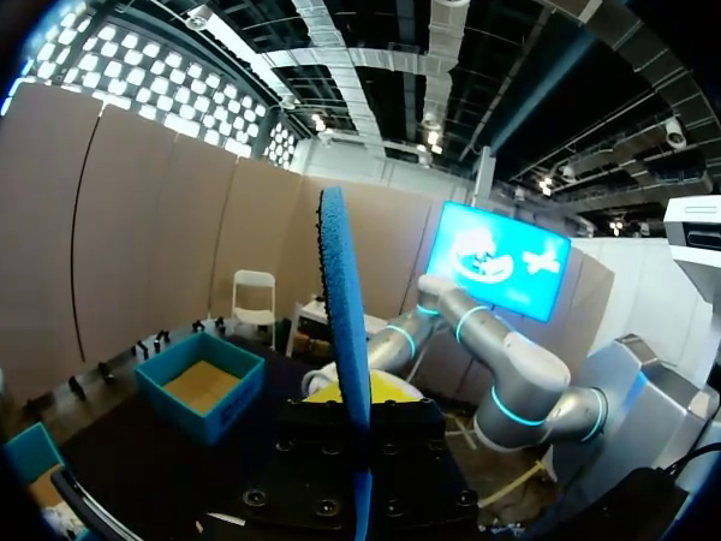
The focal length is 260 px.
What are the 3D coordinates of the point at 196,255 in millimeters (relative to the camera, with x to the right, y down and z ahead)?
(-1555, -153, 2051)

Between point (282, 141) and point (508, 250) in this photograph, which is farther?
point (282, 141)

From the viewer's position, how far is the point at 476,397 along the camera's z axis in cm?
213.7

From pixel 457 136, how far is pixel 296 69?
12.990 ft

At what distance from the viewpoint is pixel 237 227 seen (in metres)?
2.351

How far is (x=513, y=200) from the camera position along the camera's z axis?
618.3 cm

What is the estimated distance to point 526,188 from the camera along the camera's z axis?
5.934 meters

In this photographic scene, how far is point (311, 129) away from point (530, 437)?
26.866ft

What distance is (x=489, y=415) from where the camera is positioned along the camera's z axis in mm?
329

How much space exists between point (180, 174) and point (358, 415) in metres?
2.279

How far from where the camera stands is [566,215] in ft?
17.987

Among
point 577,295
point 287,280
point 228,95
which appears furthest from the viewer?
point 228,95

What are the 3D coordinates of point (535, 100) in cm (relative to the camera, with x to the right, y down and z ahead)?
(244.4, -242.9, 233.0)

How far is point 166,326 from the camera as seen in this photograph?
182.0cm

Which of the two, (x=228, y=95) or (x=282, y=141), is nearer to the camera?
(x=228, y=95)

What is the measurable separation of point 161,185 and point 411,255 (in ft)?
7.392

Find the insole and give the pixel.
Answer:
[341, 320]

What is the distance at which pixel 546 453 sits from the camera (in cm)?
135.2
